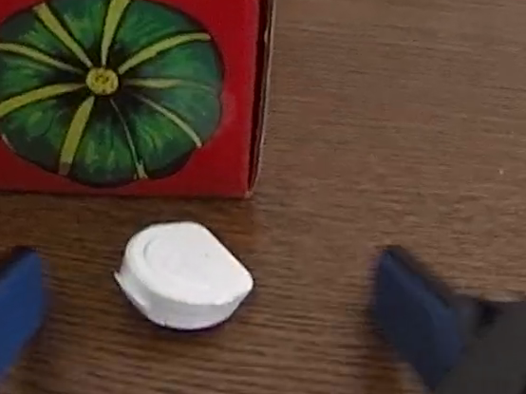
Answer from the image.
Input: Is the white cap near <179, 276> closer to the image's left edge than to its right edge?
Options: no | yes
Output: yes
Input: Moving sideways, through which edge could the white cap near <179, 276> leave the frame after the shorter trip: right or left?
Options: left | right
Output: left
